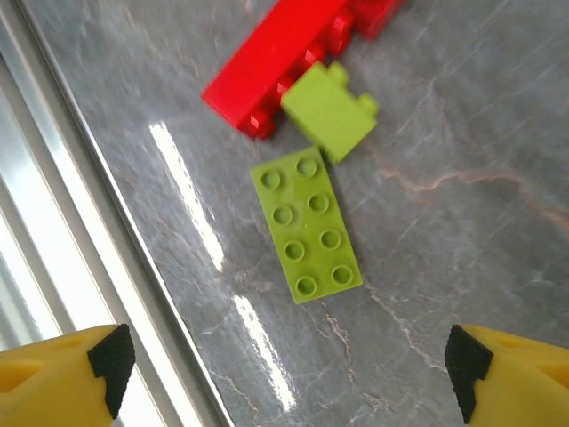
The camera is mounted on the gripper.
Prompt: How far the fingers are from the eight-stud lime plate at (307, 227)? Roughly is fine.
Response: 0.06 m

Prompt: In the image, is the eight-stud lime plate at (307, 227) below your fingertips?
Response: no

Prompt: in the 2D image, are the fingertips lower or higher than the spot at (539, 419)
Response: higher

